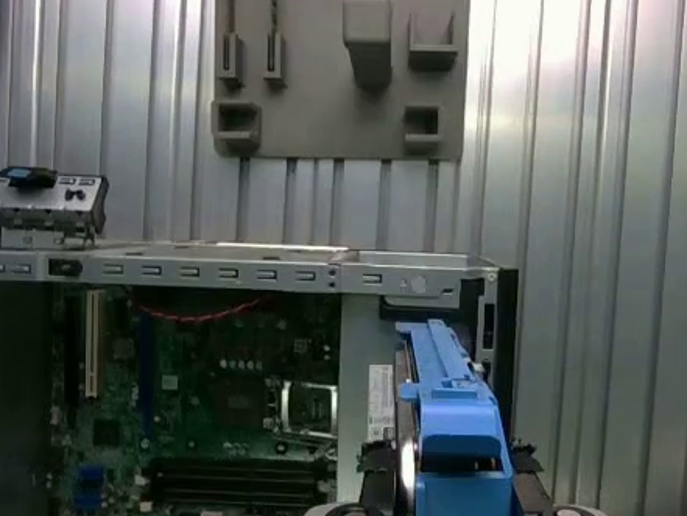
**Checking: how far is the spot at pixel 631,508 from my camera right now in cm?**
51.2 centimetres

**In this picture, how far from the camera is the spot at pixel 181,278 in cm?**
35.8 centimetres

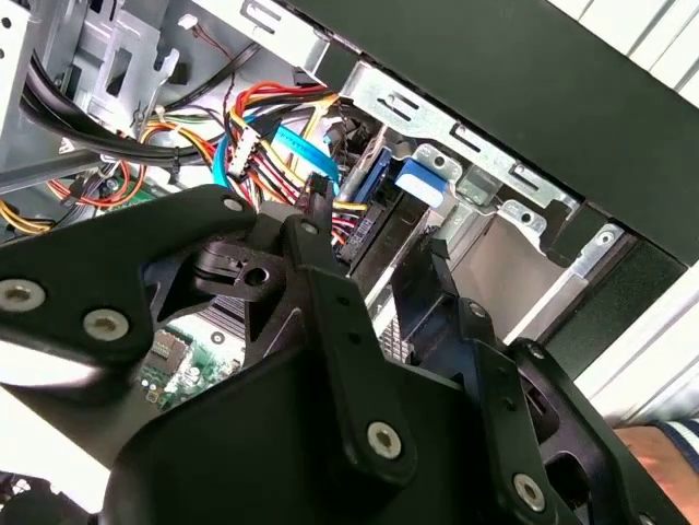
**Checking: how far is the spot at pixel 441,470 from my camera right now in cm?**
7.3 centimetres

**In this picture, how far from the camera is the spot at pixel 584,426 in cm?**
9.7 centimetres

